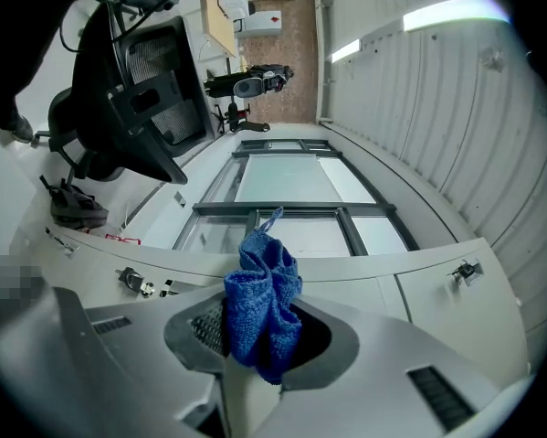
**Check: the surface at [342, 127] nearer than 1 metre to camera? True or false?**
False.

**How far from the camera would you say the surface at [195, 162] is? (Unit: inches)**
About 62.6 inches.

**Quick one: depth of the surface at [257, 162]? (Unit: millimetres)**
Roughly 2324 millimetres from the viewpoint.

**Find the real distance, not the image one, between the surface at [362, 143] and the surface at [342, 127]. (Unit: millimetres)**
Close to 1170 millimetres.

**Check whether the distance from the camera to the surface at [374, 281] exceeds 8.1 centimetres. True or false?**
True.

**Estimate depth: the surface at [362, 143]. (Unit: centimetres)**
The depth is 193.6 centimetres.

